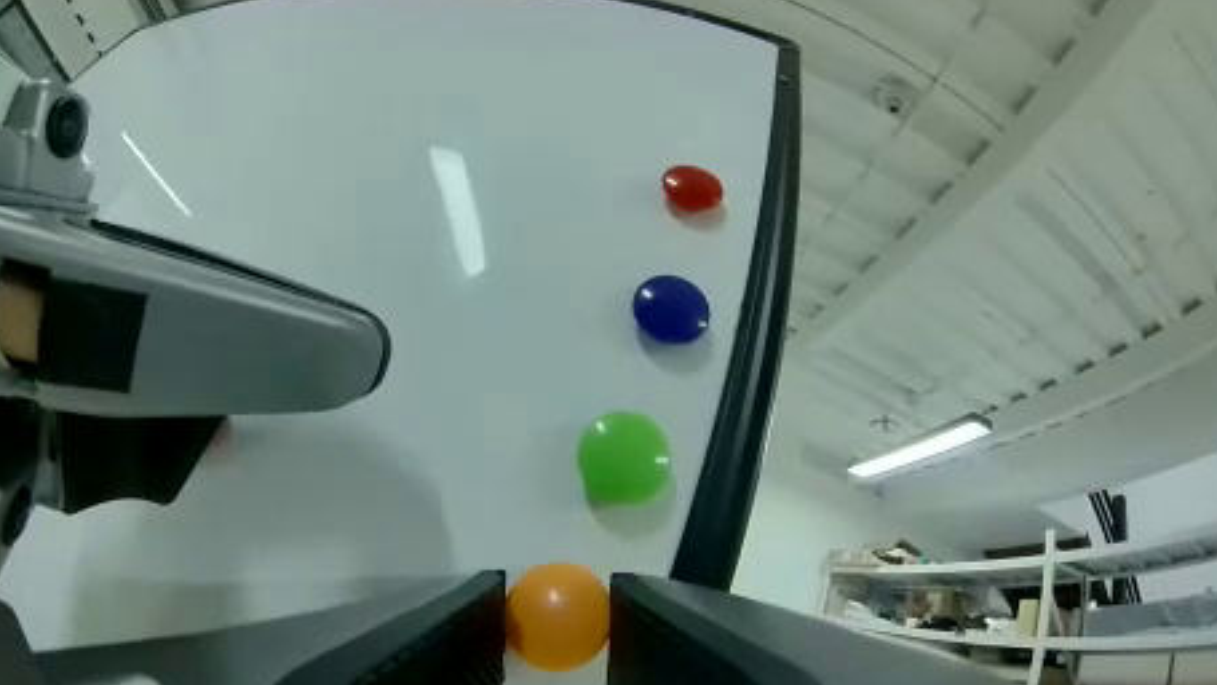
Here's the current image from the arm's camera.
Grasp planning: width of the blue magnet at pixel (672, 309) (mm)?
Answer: I'd put it at 27 millimetres.
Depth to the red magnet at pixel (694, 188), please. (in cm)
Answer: Somewhere near 16.9 centimetres.
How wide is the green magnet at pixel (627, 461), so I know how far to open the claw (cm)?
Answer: Just about 2.7 centimetres.
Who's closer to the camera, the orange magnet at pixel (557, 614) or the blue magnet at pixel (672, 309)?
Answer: That would be the orange magnet.
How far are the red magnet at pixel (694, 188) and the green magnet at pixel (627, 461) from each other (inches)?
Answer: Best guess: 5.1 inches.
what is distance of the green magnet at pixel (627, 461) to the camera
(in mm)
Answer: Close to 117 millimetres.
